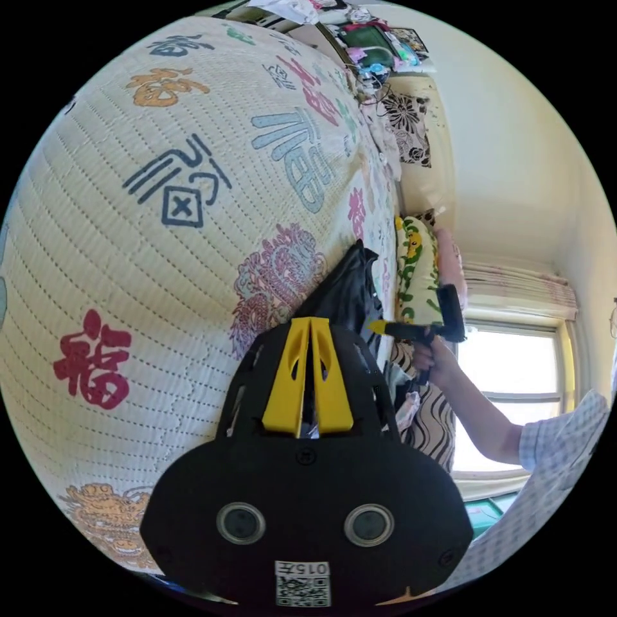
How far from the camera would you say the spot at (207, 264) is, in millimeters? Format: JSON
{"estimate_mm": 106}
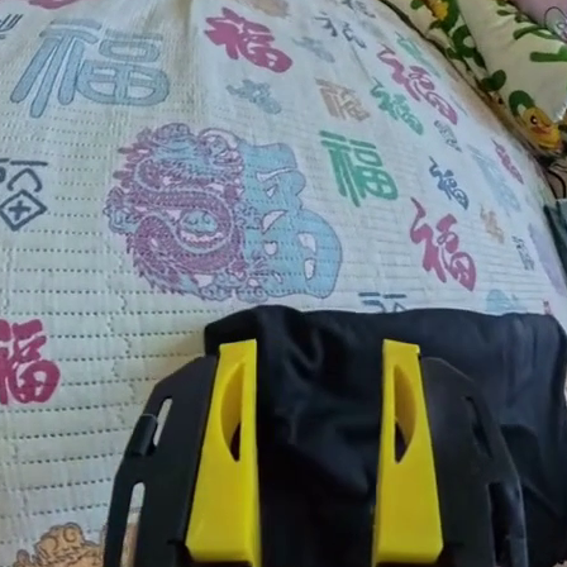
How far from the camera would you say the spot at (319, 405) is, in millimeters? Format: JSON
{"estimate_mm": 214}
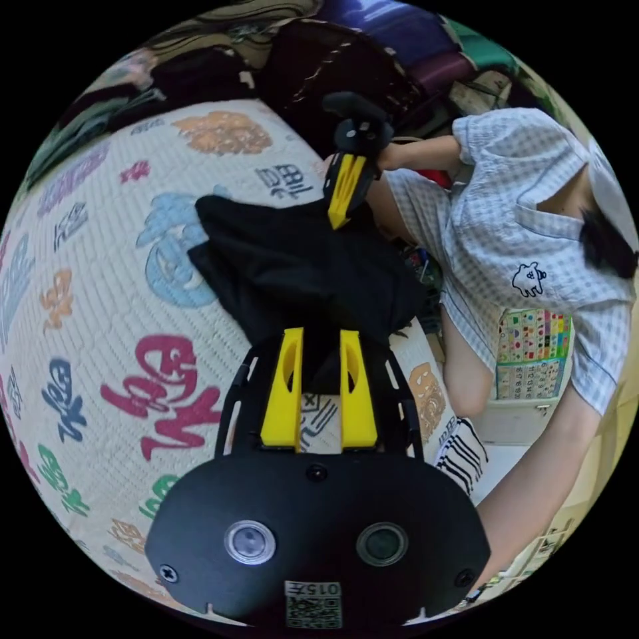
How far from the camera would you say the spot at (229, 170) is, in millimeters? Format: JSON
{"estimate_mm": 199}
